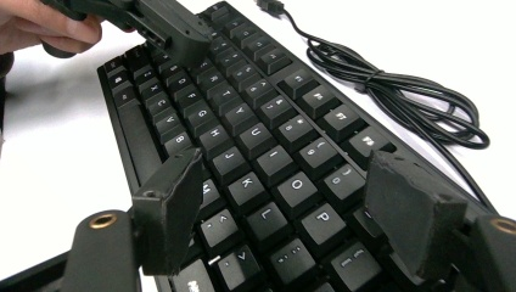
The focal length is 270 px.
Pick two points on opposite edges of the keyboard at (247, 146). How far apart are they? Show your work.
Real size: about 16.2 cm
Endpoints: (119, 147), (407, 145)
Size in pixels = sqrt((407 - 119)^2 + (147 - 145)^2) = 288 px
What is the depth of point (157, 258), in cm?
6.4
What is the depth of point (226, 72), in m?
0.179
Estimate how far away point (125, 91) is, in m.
0.191
